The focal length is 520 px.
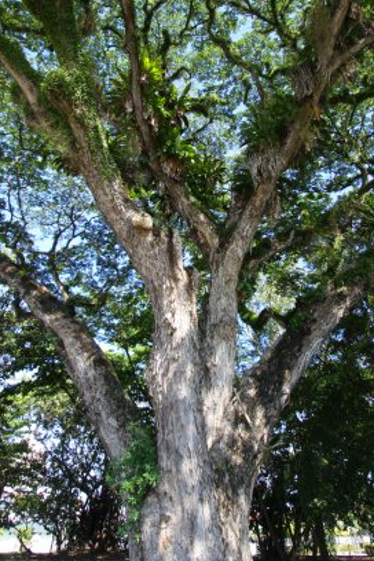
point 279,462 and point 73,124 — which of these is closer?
point 73,124

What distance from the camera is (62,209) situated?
1285cm

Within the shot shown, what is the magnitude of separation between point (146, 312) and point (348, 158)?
5465 millimetres

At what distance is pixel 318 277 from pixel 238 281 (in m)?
3.74

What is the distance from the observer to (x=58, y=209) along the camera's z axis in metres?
12.8

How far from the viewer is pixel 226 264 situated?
23.1 feet

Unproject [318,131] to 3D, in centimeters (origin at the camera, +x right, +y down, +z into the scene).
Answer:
(193, -219, 745)

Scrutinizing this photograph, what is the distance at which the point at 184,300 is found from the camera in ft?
21.2

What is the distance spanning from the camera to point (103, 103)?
7.28 meters

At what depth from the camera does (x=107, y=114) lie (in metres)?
7.41

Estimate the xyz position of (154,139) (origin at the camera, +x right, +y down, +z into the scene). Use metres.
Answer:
(-0.47, -2.03, 7.33)

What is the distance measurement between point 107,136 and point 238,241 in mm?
2393

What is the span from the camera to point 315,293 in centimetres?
812

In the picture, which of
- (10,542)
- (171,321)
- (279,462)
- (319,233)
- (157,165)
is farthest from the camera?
(10,542)

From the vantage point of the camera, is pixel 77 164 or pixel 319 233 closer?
pixel 77 164

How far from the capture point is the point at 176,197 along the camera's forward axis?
7552 millimetres

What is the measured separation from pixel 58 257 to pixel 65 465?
9.60m

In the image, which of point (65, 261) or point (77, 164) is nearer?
point (77, 164)

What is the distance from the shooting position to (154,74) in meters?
7.29

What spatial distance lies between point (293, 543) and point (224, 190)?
10.6 m

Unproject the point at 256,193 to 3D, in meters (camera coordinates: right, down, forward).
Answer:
(0.99, -1.26, 7.37)

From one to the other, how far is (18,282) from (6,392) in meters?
6.15

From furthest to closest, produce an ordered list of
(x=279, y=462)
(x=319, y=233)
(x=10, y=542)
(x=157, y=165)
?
(x=10, y=542) → (x=279, y=462) → (x=319, y=233) → (x=157, y=165)
